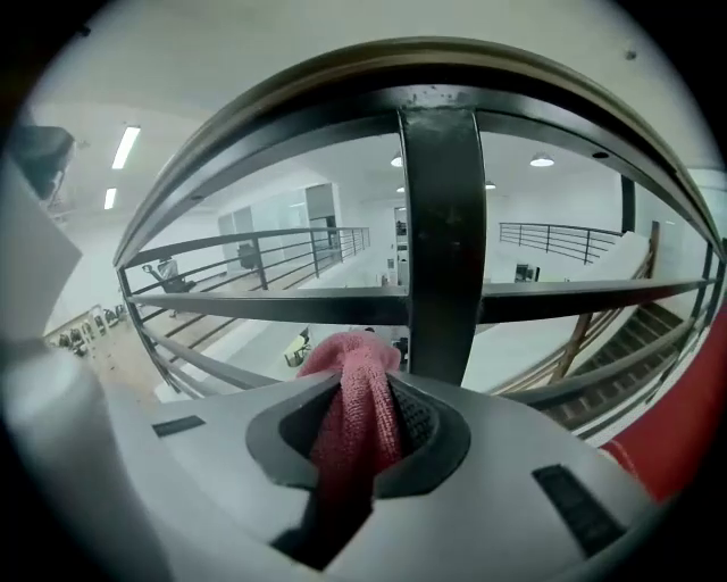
The range from the camera to the surface at column 283, row 340 is 182 cm.
In this image, the depth of the surface at column 289, row 331 is roughly 192 cm.
